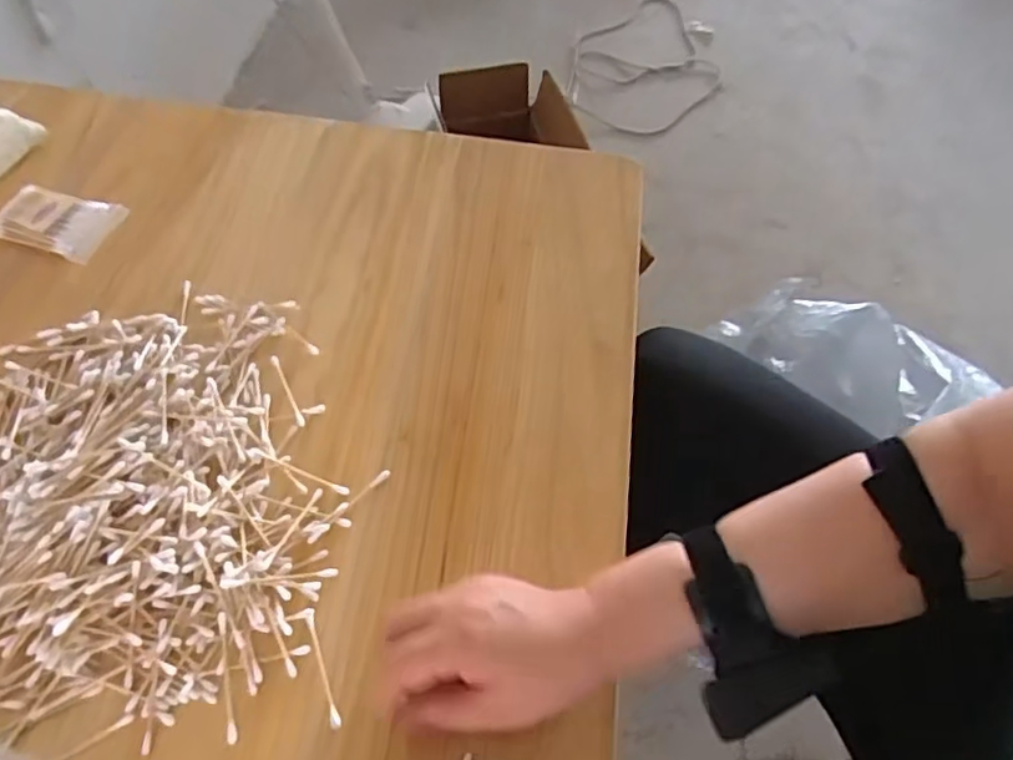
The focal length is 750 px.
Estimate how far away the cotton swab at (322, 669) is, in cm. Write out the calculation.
Opposite edges: (307, 610), (337, 730)
Actual size ≈ 7.4 cm
Size in the image = √((337 - 307)² + (730 - 610)²) = 124 px
Distance from the camera = focal length · actual size / size in the image = 750 · 7.4 / 124 = 44.8 cm
